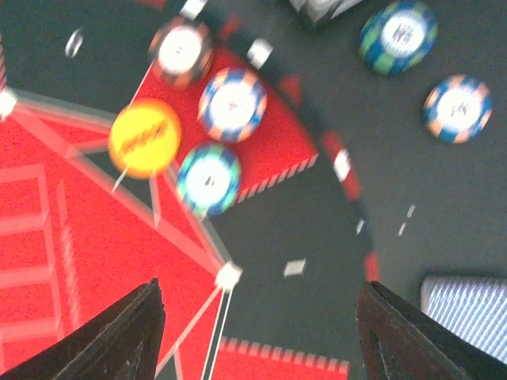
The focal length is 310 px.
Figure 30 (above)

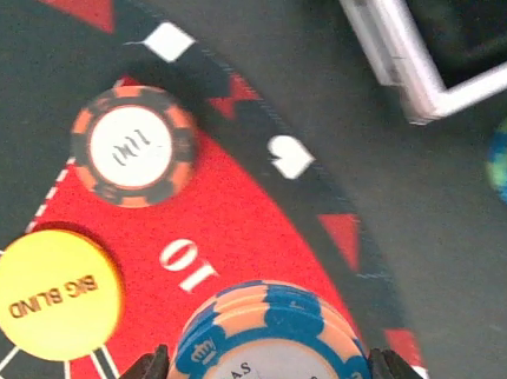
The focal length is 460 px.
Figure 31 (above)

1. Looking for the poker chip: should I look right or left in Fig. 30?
right
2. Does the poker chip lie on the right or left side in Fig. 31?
left
